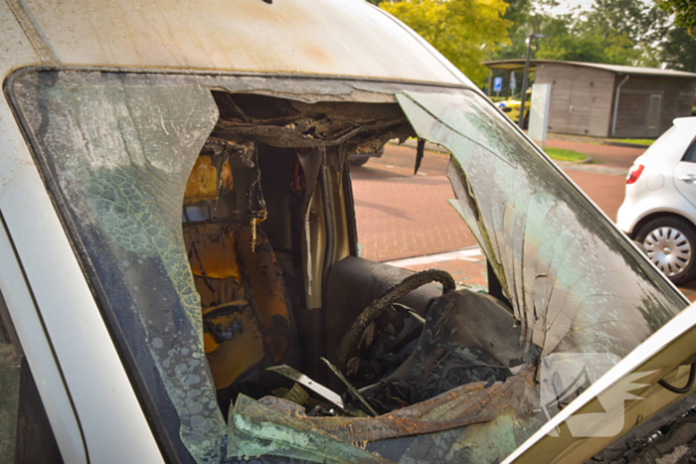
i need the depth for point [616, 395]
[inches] 39.3 inches
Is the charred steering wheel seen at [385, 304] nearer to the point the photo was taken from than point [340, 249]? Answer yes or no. yes
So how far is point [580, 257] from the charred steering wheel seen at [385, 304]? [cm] 47.9 centimeters
